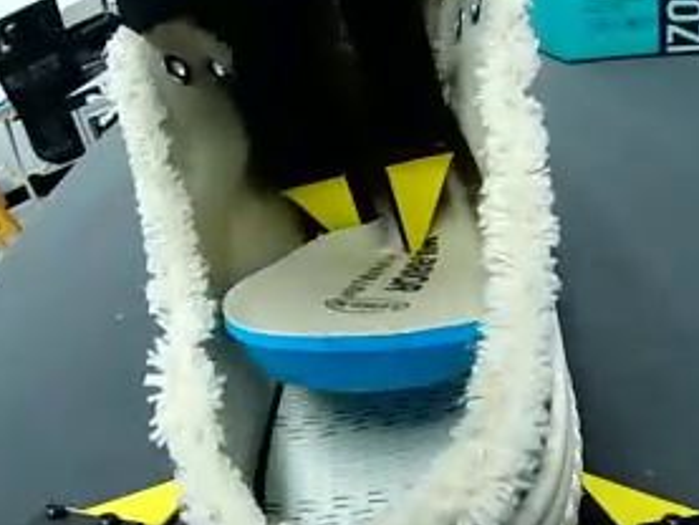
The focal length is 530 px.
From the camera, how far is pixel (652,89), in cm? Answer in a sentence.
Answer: Pixel (652,89) appears at a camera distance of 29.7 cm.
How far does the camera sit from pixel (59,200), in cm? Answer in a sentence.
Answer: Looking through the camera, pixel (59,200) is about 35.9 cm away.
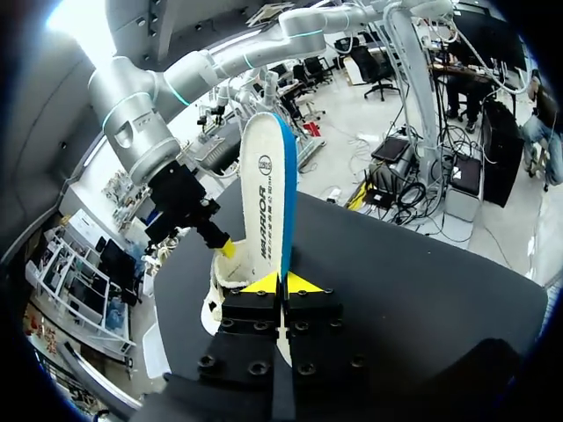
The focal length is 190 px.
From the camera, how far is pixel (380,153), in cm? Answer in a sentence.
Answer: Pixel (380,153) appears at a camera distance of 103.8 cm.
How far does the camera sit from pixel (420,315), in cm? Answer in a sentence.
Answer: Looking through the camera, pixel (420,315) is about 19.4 cm away.
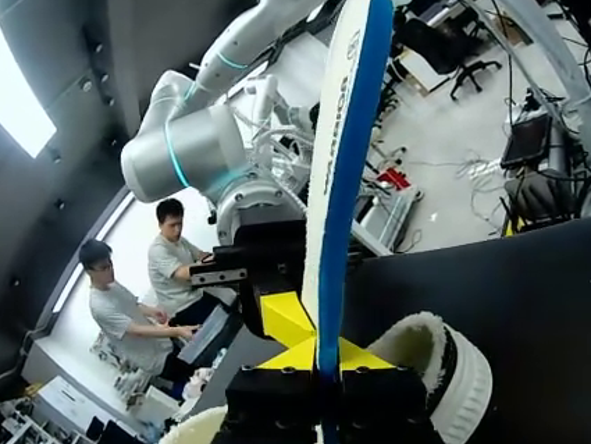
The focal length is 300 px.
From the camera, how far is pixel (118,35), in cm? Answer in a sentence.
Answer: Pixel (118,35) appears at a camera distance of 208.7 cm.
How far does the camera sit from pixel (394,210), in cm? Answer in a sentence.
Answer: Looking through the camera, pixel (394,210) is about 181.7 cm away.
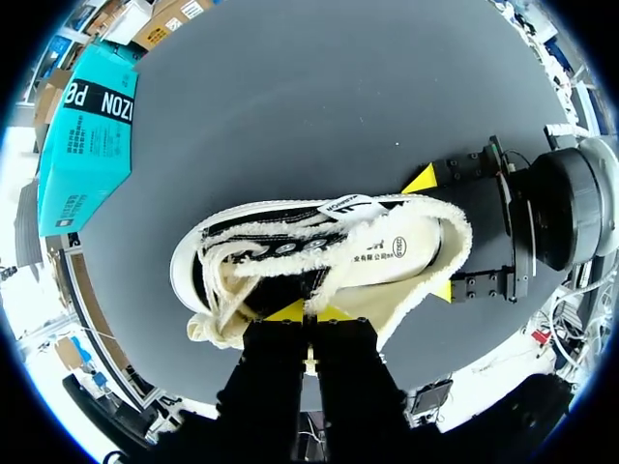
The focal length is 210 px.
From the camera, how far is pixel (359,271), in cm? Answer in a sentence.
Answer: Pixel (359,271) appears at a camera distance of 14.1 cm.
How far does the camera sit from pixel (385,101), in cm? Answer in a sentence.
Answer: Looking through the camera, pixel (385,101) is about 16.0 cm away.
